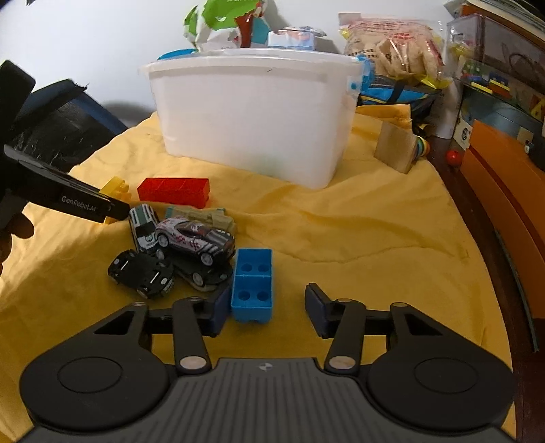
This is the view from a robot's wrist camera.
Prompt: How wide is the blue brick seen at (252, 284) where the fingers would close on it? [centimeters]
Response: 2.2

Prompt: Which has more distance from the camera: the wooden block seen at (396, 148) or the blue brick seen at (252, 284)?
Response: wooden block

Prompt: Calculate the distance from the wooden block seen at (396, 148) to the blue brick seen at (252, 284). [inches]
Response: 11.4

